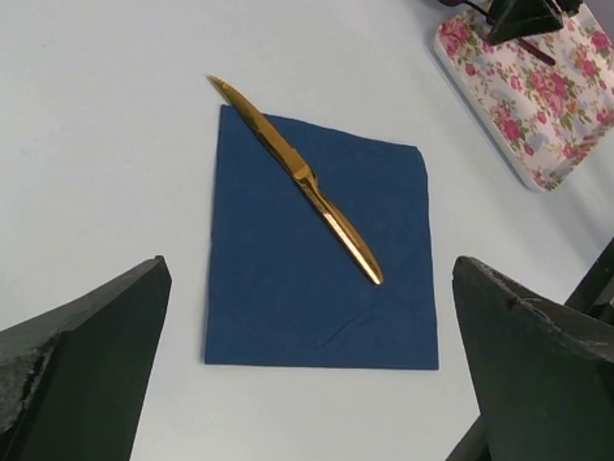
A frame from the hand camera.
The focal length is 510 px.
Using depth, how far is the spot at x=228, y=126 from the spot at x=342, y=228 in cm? About 12.4 cm.
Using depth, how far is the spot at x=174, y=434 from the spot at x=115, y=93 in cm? About 24.2 cm.
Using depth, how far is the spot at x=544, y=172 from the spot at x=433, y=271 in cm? About 20.4 cm.
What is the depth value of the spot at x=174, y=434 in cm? About 33.4 cm.
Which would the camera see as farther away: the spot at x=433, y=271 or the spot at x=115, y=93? The spot at x=433, y=271.
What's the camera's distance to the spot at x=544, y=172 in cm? About 55.5 cm.
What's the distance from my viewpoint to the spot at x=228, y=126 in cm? About 40.4 cm.
